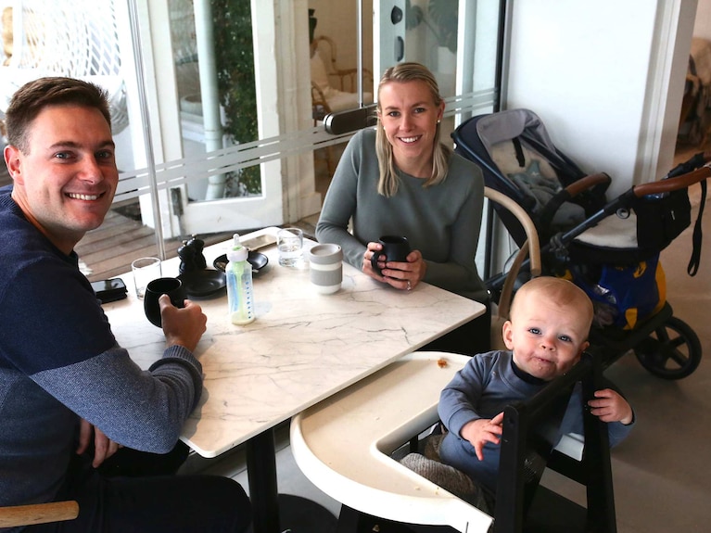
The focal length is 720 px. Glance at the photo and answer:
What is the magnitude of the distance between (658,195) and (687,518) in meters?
1.00

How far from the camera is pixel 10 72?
1.96 metres

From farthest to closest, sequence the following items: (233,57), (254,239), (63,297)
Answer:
(233,57), (254,239), (63,297)

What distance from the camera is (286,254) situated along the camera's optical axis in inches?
76.2

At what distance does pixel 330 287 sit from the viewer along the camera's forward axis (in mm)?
1724

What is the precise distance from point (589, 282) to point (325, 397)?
61.0 inches

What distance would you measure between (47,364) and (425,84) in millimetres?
1269

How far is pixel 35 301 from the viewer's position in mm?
1084

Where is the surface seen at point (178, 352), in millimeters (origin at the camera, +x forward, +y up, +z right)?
(1359, -163, -334)

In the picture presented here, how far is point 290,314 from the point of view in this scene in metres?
1.63

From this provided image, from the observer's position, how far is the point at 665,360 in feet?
9.27

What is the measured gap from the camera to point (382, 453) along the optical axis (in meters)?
1.26

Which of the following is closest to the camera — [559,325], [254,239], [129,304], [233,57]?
[559,325]

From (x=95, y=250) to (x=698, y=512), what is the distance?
2.02 m

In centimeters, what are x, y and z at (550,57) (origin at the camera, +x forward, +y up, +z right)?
(311, 89, 83)

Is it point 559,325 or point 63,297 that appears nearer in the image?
point 63,297

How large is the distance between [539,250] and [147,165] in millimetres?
1330

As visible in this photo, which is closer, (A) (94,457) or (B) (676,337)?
(A) (94,457)

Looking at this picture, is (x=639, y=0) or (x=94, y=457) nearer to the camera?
(x=94, y=457)

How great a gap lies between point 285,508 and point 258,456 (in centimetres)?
67

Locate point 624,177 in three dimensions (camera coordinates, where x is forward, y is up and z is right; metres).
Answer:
(3.01, 0.37, 1.11)

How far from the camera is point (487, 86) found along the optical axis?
131 inches

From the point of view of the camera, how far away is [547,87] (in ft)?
10.4
